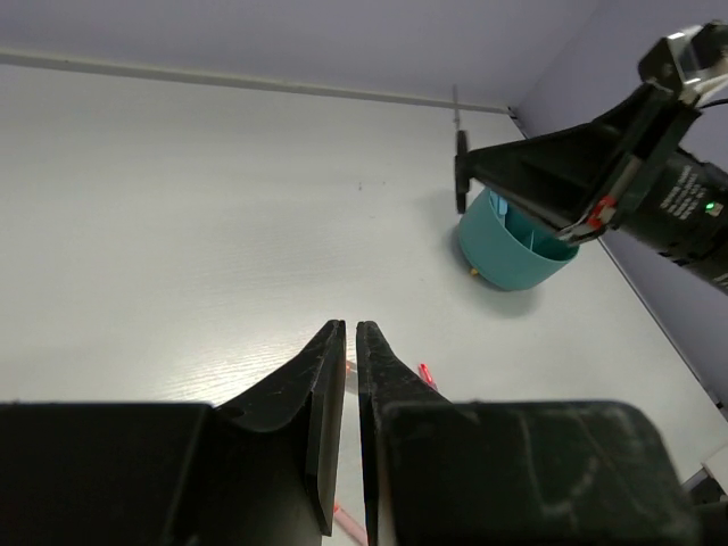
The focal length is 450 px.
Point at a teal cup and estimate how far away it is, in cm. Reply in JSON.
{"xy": [512, 256], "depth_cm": 54.7}
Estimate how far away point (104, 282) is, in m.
0.398
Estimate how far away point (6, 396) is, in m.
0.324
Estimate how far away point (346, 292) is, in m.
0.505
